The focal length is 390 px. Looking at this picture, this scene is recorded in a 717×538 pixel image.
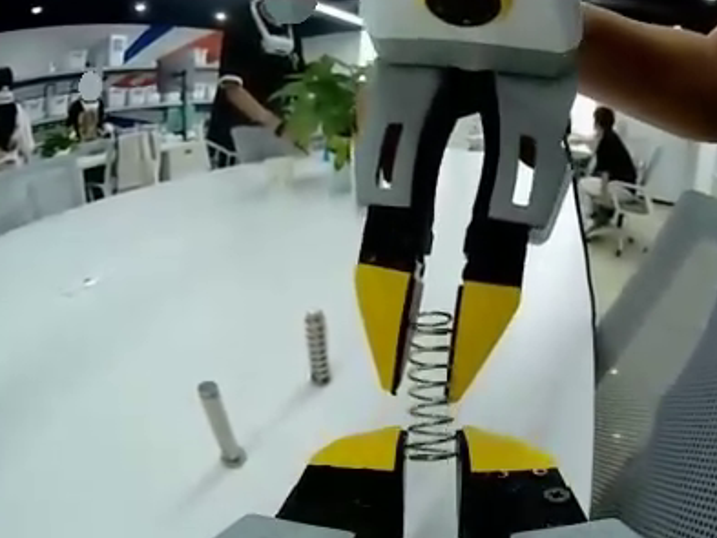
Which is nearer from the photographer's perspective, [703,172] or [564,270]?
[564,270]

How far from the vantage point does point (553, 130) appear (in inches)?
4.82

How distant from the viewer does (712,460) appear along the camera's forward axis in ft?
0.389

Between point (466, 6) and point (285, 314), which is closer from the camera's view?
point (466, 6)

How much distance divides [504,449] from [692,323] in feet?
0.777

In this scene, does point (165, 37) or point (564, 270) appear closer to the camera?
point (564, 270)

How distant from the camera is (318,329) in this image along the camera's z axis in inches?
10.42

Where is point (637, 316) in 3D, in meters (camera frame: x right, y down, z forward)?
(0.247, 0.047, 0.280)

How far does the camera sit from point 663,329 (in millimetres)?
237

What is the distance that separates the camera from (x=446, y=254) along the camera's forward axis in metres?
0.522

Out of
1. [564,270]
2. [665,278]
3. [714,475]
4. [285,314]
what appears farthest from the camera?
[564,270]

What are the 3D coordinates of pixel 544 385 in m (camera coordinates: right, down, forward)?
(0.138, 0.092, 0.261)

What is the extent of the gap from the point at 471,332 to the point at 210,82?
189.99 inches

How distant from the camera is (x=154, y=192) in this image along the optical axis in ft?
3.208

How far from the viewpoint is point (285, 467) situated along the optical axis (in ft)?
0.678

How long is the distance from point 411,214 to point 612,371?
0.271 meters

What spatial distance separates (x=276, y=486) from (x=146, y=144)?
9.254 ft

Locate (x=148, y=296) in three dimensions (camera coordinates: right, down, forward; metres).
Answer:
(-0.252, 0.034, 0.411)

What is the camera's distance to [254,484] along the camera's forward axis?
0.634 ft

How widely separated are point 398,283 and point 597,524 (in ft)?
0.322

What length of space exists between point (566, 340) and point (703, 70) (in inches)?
10.57

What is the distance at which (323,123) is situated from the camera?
2.705ft

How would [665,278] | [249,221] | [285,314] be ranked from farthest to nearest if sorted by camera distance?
[249,221]
[285,314]
[665,278]
